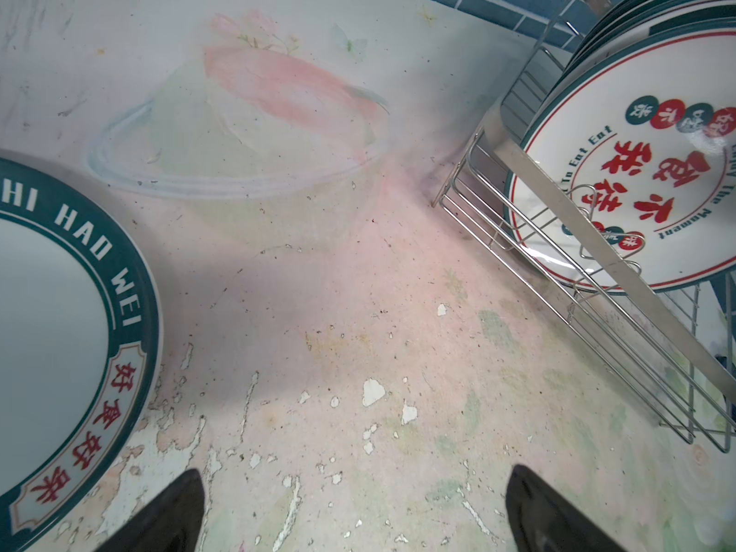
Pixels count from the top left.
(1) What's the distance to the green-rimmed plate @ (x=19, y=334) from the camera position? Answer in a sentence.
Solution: From the viewpoint of this photo, the green-rimmed plate @ (x=19, y=334) is 6.5 in away.
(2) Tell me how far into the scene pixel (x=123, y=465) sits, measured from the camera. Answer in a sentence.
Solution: In this image, the depth of pixel (x=123, y=465) is roughly 6.5 in.
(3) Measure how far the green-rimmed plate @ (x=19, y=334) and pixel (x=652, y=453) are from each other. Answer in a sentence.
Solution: Taking depth into account, the green-rimmed plate @ (x=19, y=334) and pixel (x=652, y=453) are 22.4 in apart.
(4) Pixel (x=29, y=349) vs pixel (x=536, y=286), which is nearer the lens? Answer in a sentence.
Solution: Between pixel (x=29, y=349) and pixel (x=536, y=286), the one more in the foreground is pixel (x=29, y=349).
